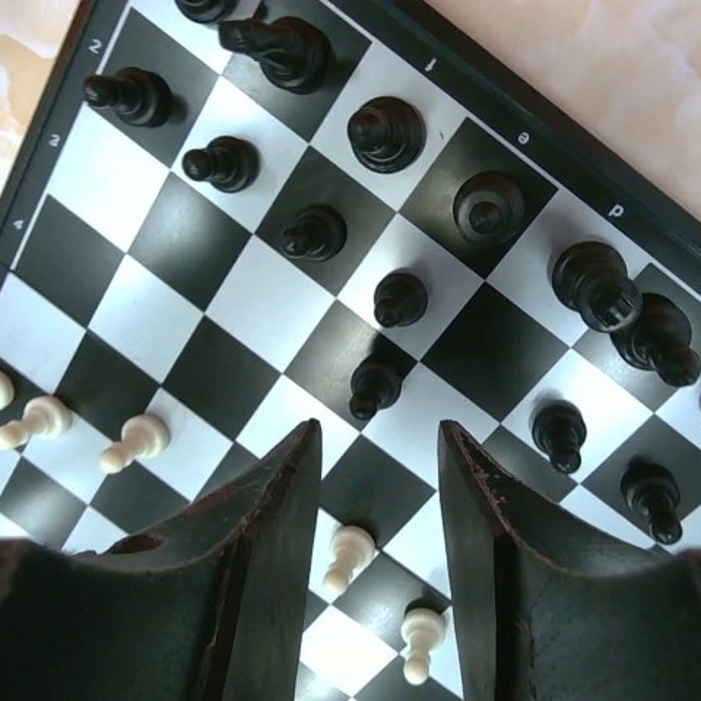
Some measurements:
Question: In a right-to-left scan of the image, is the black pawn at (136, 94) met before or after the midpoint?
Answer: after

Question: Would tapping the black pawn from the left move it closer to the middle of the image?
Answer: yes

